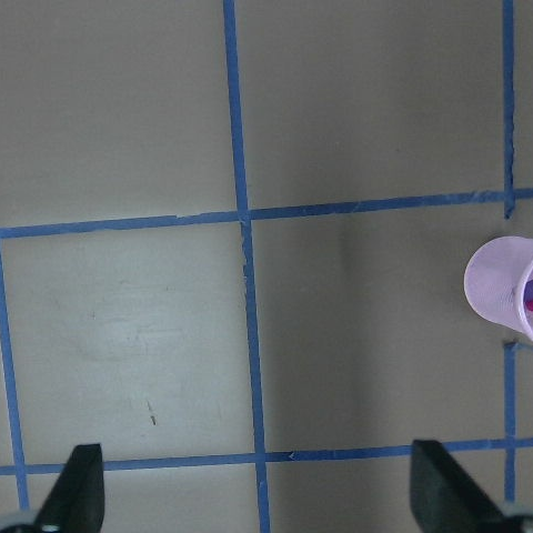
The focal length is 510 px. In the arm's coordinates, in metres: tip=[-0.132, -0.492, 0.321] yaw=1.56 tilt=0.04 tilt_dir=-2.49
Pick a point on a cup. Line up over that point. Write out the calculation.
Cup: at (496, 292)
Spot straight below the gripper: (238, 300)
Gap right in the image: about 0.209 m
Gap up in the image: about 0.011 m
Image right, in the arm's axes = (cos(yaw), sin(yaw)) = (cos(1.56), sin(1.56)) = (0.011, 1.000)
Image up, in the arm's axes = (-sin(yaw), cos(yaw)) = (-1.000, 0.011)
Move = gap right * image right + gap up * image up = 0.209 * (0.011, 1.000) + 0.011 * (-1.000, 0.011) = (-0.009, 0.209) m
Target = tip + move = (-0.132, -0.492) + (-0.009, 0.209) = (-0.141, -0.283) m
Length of the move = sqrt((-0.009)^2 + 0.209^2) = 0.209 m
Lined up already (within 0.02 m)? 0.209 >= 0.02, so no
